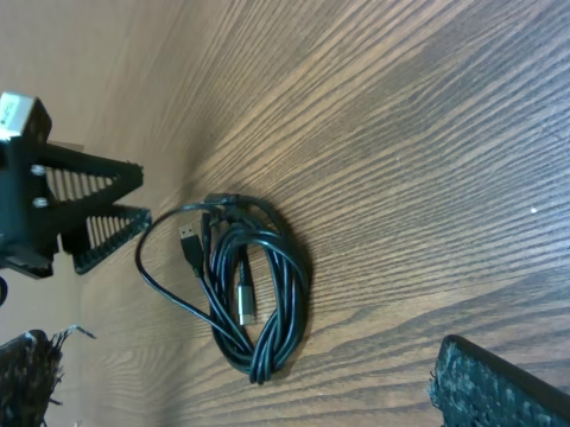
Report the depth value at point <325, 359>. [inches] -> I'd estimate 8.9 inches.
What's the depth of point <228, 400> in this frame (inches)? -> 12.2 inches.
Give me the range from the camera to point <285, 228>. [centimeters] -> 26.1 centimeters from the camera.
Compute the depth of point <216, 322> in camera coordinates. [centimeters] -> Looks like 29.6 centimeters.
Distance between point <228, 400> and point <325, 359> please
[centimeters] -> Around 12.9 centimeters, point to point.
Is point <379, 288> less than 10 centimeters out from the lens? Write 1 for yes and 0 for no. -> 0
